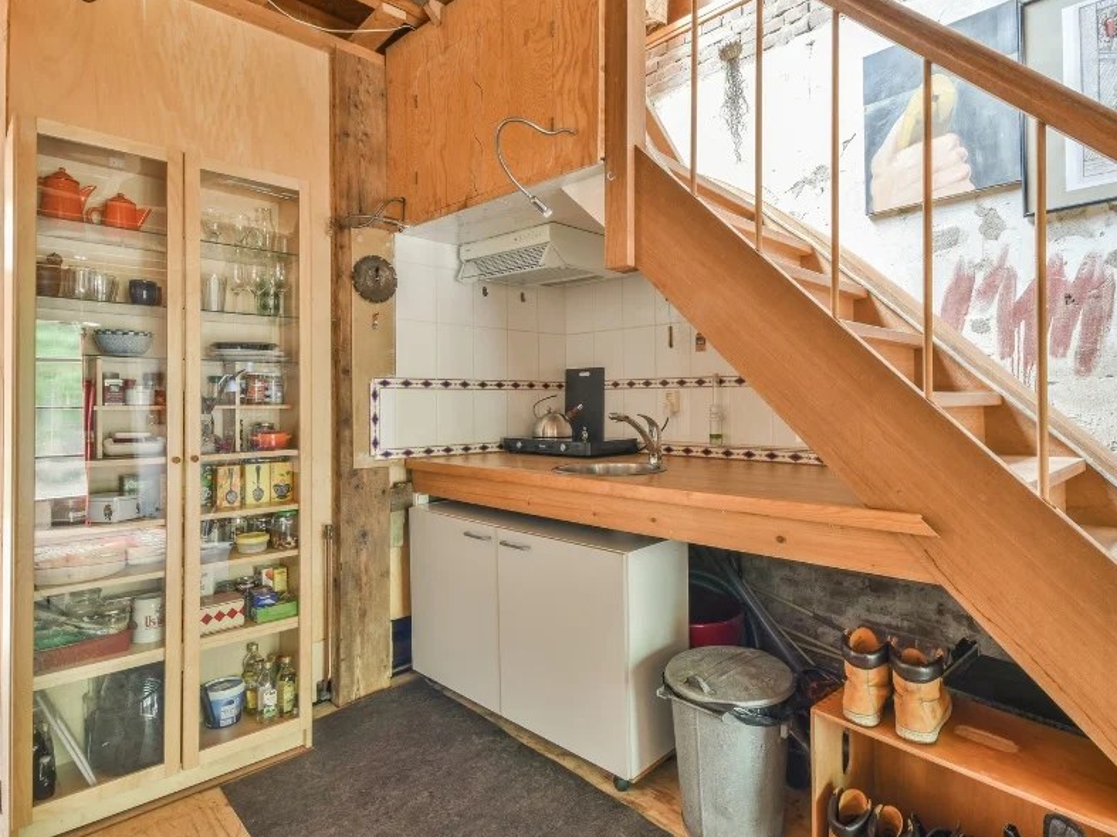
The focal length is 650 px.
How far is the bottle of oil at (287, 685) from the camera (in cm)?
237.5
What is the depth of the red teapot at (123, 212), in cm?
210.2
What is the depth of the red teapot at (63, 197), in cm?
198.4
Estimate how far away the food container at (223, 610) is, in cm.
232.0
